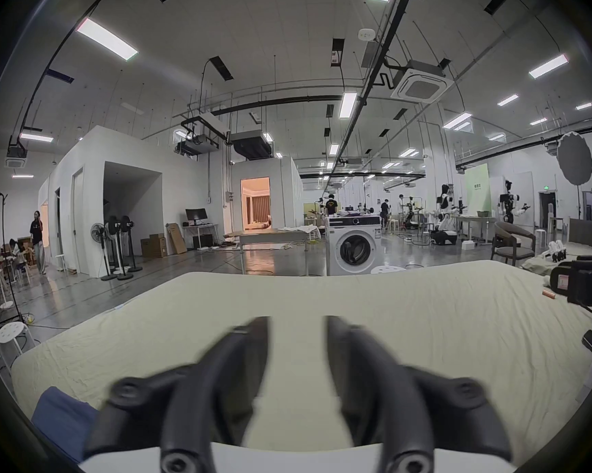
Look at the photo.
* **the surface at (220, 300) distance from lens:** 71.2 cm
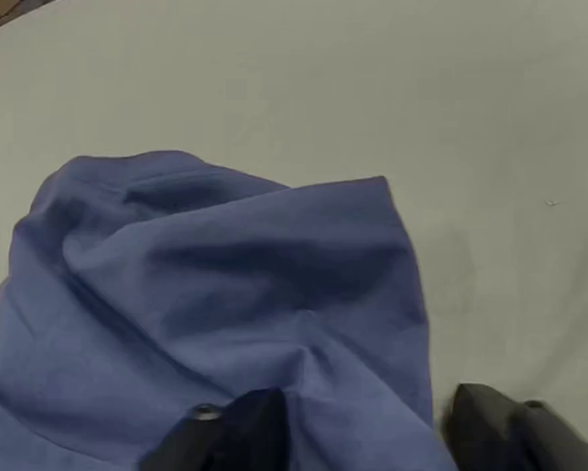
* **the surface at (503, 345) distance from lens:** 10.9 cm
